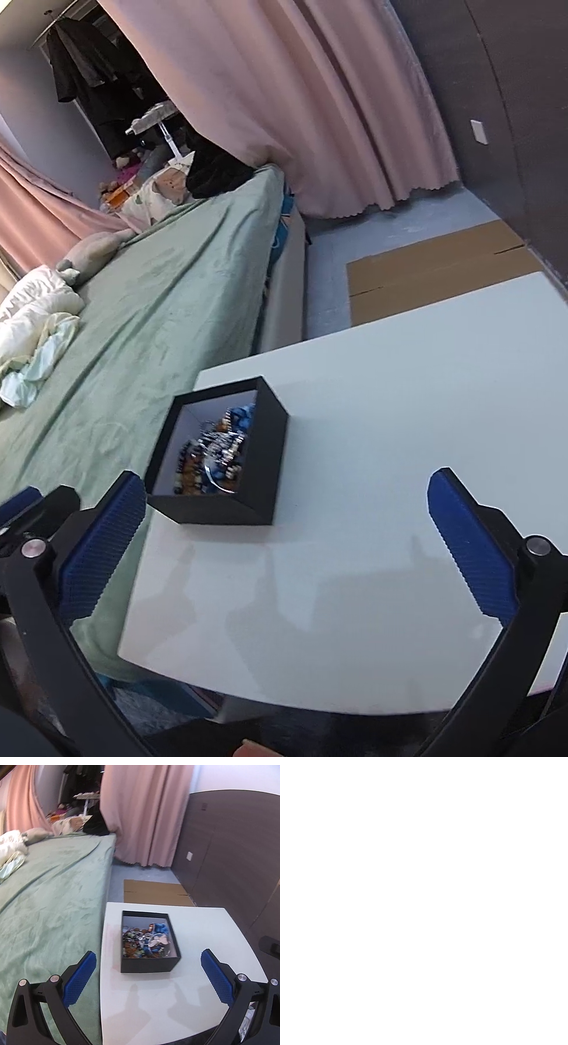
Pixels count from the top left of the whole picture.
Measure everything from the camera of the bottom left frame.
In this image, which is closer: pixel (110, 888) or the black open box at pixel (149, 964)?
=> The black open box at pixel (149, 964).
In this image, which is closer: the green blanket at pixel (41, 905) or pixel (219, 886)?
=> The green blanket at pixel (41, 905).
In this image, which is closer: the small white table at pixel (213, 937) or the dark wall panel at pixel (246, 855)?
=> The small white table.
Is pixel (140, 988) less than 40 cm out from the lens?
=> Yes.
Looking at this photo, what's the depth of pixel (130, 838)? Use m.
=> 1.465 m.
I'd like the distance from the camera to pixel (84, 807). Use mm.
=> 1277 mm.
